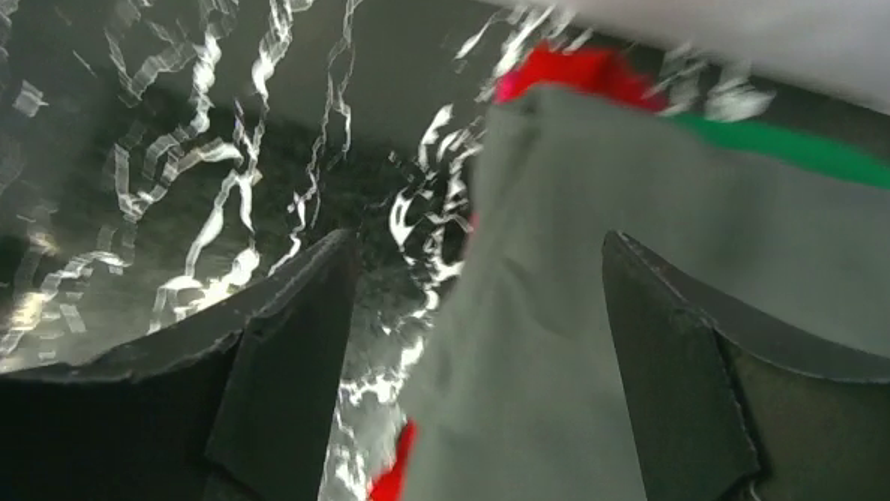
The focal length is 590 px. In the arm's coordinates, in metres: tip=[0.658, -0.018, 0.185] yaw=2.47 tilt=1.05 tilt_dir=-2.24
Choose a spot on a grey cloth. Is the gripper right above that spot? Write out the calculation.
Grey cloth: pixel (514, 401)
Where the gripper would land: (481, 257)
Gap right in the image ≈ 0.013 m
Gap up in the image ≈ -0.056 m
Image right, in the arm's axes = (cos(yaw), sin(yaw)) = (cos(2.47), sin(2.47)) = (-0.783, 0.622)
Image up, in the arm's axes = (-sin(yaw), cos(yaw)) = (-0.622, -0.783)
Move = gap right * image right + gap up * image up = 0.013 * (-0.783, 0.622) + (-0.056) * (-0.622, -0.783) = (0.025, 0.052) m
Target = tip + move = (0.658, -0.018) + (0.025, 0.052) = (0.683, 0.034) m
Length of the move = sqrt(0.025^2 + 0.052^2) = 0.058 m
Lined up (within 0.02 m)? 0.058 >= 0.02, so no
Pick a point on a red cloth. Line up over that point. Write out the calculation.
Red cloth: pixel (588, 71)
Where the gripper would land: (481, 257)
Gap right in the image ≈ 0.050 m
Gap up in the image ≈ 0.086 m
Image right, in the arm's axes = (cos(yaw), sin(yaw)) = (cos(2.47), sin(2.47)) = (-0.783, 0.622)
Image up, in the arm's axes = (-sin(yaw), cos(yaw)) = (-0.622, -0.783)
Move = gap right * image right + gap up * image up = 0.050 * (-0.783, 0.622) + 0.086 * (-0.622, -0.783) = (-0.093, -0.036) m
Target = tip + move = (0.658, -0.018) + (-0.093, -0.036) = (0.565, -0.054) m
Length of the move = sqrt((-0.093)^2 + (-0.036)^2) = 0.100 m
Lined up before moving (within 0.02 m)? 0.100 >= 0.02, so no
